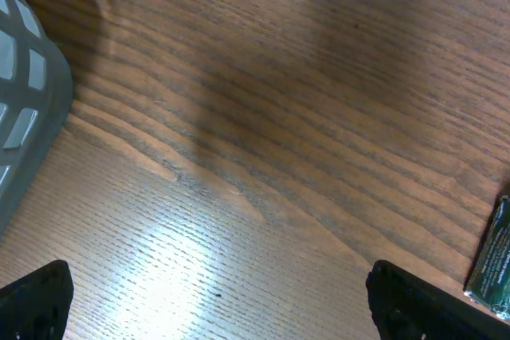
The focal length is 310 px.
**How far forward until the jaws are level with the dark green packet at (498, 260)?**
2.4 inches

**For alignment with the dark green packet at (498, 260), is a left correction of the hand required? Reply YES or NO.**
NO

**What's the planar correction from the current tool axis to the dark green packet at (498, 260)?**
right 6.3 inches, down 1.9 inches

